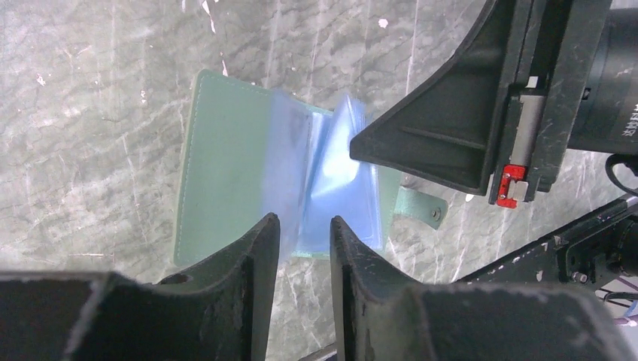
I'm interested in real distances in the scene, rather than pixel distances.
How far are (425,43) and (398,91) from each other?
43 mm

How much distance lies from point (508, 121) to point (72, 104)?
214 millimetres

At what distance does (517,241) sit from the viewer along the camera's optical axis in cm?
31.3

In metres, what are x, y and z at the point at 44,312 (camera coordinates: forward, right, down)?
(0.032, -0.027, 0.013)

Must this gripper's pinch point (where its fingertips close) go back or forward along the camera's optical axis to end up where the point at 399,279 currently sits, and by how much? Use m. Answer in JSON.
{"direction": "back", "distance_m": 0.073}

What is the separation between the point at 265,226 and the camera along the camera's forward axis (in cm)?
12.4

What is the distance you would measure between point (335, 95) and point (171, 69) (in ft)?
0.345

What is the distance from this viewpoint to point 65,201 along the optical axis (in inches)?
7.01

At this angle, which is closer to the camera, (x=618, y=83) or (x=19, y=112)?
(x=618, y=83)

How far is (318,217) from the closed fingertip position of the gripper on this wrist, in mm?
69

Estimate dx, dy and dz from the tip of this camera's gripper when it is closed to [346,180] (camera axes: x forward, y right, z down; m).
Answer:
(0.060, 0.024, -0.019)

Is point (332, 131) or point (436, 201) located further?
point (436, 201)

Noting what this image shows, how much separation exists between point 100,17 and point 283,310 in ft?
0.697

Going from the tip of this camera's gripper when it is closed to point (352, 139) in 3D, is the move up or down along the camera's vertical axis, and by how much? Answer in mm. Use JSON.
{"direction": "up", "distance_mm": 43}

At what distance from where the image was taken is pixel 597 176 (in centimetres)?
34.4

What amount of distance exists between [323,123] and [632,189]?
391 mm

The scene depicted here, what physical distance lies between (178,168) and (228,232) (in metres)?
0.051

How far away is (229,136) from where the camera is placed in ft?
0.665

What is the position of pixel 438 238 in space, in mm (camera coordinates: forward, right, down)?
(276, 102, 48)

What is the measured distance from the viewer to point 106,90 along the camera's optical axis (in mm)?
178

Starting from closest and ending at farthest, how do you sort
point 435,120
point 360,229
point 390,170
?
point 435,120 < point 360,229 < point 390,170

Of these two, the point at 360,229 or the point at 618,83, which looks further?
the point at 360,229

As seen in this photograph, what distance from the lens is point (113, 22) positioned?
175 millimetres

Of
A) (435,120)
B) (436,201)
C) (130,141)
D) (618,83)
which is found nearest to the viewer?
(618,83)

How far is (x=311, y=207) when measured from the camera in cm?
21.6

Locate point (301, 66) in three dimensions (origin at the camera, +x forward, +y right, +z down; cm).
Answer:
(21.4, -1.1, -7.7)

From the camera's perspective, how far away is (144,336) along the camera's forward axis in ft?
0.134
